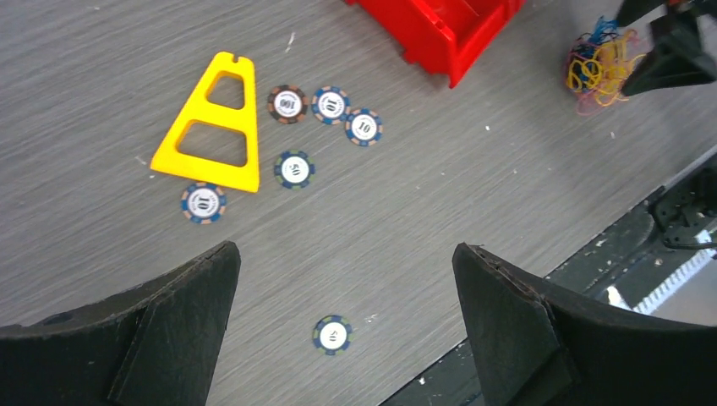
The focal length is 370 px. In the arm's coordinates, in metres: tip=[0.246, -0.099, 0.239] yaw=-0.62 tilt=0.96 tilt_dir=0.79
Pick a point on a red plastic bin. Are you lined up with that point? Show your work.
Red plastic bin: pixel (444, 30)
Going straight down, the gripper lands at: (303, 238)
Gap right in the picture ≈ 0.118 m
Gap up in the picture ≈ 0.189 m
Picture right, in the arm's axes = (cos(yaw), sin(yaw)) = (cos(-0.62), sin(-0.62)) = (0.814, -0.581)
Picture up, in the arm's axes = (-sin(yaw), cos(yaw)) = (0.581, 0.814)
Move = gap right · picture right + gap up · picture up = 0.118 · (0.814, -0.581) + 0.189 · (0.581, 0.814) = (0.206, 0.085) m
Target = tip + move = (0.246, -0.099) + (0.206, 0.085) = (0.452, -0.014) m
Length of the move = √(0.206² + 0.085²) = 0.223 m
Lined up (within 0.02 m)? 0.223 ≥ 0.02, so no
